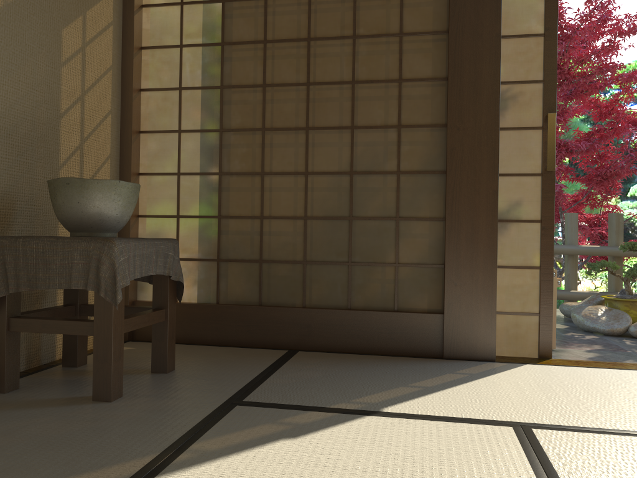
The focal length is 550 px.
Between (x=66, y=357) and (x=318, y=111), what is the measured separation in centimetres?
179

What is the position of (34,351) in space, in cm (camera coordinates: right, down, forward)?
(-130, 52, 253)

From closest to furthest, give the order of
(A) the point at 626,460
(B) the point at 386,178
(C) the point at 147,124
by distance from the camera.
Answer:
1. (A) the point at 626,460
2. (B) the point at 386,178
3. (C) the point at 147,124

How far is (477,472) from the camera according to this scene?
1441 mm

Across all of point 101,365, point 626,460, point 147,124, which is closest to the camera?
point 626,460

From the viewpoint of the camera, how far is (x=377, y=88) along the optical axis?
3.02 meters

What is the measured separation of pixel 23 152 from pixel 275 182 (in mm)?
1267

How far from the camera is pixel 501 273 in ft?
9.84

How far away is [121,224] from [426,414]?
1399 mm

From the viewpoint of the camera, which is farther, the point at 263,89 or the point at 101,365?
the point at 263,89

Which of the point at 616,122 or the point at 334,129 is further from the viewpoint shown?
the point at 616,122

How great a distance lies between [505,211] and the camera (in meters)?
3.00

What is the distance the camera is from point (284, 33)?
312 cm

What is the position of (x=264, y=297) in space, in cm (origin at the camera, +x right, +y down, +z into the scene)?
(-31, 33, 313)

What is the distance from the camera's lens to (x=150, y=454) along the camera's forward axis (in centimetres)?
152

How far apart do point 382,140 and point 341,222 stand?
50cm

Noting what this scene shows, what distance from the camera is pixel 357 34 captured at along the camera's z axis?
3043 millimetres

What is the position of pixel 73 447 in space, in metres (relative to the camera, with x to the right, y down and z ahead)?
(-0.69, 0.59, 1.56)

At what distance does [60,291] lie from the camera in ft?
8.87

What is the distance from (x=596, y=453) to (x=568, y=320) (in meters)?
3.86

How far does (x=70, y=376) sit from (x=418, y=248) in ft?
5.88

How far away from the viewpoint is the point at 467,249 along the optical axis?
2.84 meters

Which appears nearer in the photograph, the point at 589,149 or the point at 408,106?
the point at 408,106
